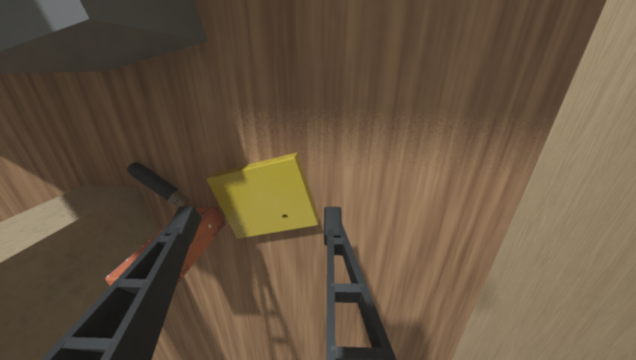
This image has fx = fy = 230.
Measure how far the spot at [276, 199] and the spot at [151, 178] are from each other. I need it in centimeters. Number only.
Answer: 9.7
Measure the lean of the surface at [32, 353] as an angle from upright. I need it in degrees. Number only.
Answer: 0
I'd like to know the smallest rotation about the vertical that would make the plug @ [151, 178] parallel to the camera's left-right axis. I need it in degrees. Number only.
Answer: 40
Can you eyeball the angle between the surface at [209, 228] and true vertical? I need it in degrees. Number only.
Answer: 0
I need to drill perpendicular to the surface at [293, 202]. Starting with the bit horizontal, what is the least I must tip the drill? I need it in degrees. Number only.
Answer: 90
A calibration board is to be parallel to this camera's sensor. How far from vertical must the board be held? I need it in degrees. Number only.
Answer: 64
